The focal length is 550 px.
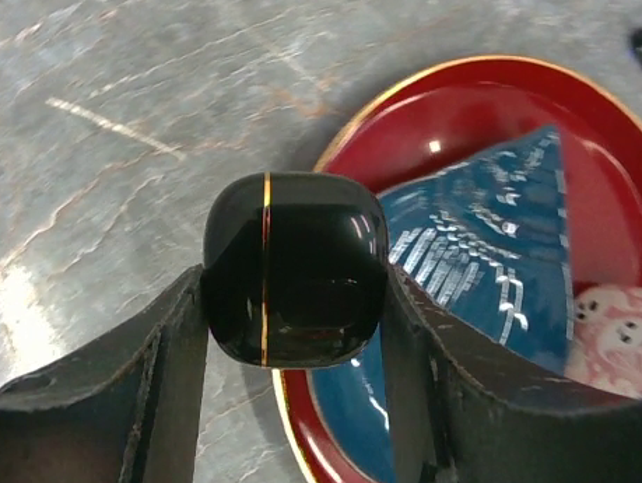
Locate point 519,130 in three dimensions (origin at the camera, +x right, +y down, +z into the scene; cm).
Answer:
(12.6, -7.0, 34.7)

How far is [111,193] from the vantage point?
0.868 ft

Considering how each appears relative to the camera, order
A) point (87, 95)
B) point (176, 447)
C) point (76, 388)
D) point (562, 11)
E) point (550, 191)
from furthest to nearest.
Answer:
point (562, 11) > point (550, 191) > point (87, 95) > point (176, 447) > point (76, 388)

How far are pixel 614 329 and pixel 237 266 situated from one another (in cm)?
26.9

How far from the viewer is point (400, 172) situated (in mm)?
318

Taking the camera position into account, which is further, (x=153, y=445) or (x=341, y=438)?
(x=341, y=438)

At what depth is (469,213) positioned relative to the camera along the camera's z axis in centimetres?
30.6

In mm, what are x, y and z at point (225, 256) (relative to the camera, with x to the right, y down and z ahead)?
(-22, 3, 125)

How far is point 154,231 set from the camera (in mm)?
273

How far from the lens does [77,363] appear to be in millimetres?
82

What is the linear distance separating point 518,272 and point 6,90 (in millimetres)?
284

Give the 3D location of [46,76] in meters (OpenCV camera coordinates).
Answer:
(-0.131, -0.079, 0.252)

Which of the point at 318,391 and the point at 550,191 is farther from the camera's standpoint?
the point at 550,191

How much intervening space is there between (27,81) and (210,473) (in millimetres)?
215

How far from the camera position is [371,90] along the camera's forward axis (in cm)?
31.3

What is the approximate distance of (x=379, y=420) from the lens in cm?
27.7

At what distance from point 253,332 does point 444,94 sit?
0.782 ft

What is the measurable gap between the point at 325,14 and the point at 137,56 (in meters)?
0.107

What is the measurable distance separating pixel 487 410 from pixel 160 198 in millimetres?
235

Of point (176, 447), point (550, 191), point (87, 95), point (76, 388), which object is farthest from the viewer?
point (550, 191)

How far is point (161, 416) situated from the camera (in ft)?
0.293

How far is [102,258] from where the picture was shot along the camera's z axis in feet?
0.867

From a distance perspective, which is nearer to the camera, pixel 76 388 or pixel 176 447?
pixel 76 388
